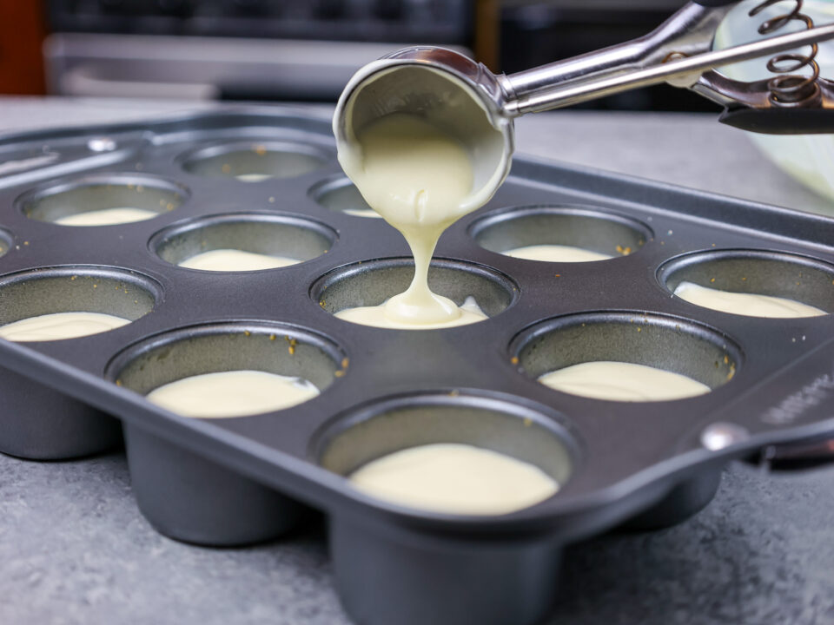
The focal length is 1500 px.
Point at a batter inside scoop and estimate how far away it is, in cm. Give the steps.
Location: (413, 207)
Endpoints: (405, 115), (426, 328)
Size in the image = sqrt((426 - 405)**2 + (328 - 115)**2) = 214 px
Real size ~ 6.9 cm
Distance from the camera = focal length * real size / size in the image = 1500 * 6.9 / 214 = 48.4 cm
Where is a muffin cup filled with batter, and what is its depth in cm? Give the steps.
Location: (218, 394)
Endpoints: (178, 538), (253, 321)
Size in the image = sqrt((253 - 178)**2 + (538 - 321)**2) = 230 px
Real size ~ 6.7 cm
Distance from the camera = focal length * real size / size in the image = 1500 * 6.7 / 230 = 43.7 cm
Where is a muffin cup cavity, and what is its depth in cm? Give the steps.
Location: (444, 428)
Endpoints: (324, 430), (566, 436)
Size in the image = sqrt((566 - 324)**2 + (436 - 430)**2) = 242 px
Real size ~ 6.5 cm
Distance from the camera = focal length * real size / size in the image = 1500 * 6.5 / 242 = 40.3 cm
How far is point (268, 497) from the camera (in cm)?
39.3
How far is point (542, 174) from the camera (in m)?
0.576
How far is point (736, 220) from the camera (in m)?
0.530
